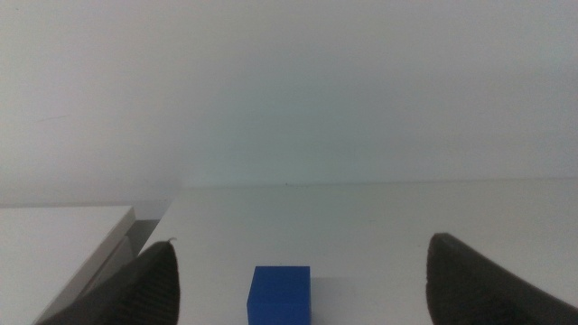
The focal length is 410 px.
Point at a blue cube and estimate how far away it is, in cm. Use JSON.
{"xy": [279, 293], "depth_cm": 34.7}
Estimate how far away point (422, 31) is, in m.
0.568
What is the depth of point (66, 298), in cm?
44.3
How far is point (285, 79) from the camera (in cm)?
59.8
